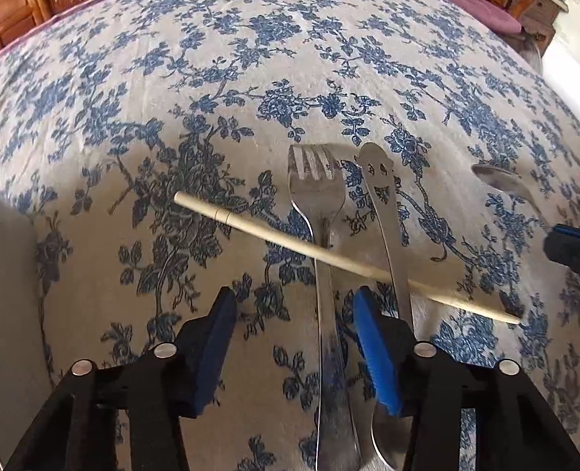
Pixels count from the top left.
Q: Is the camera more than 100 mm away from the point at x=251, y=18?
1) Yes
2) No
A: 1)
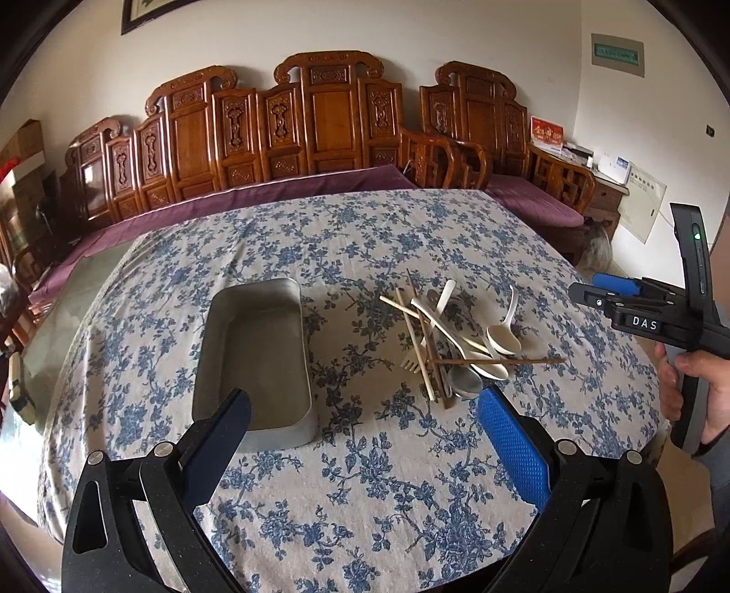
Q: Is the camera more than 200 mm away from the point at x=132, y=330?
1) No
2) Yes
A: 2)
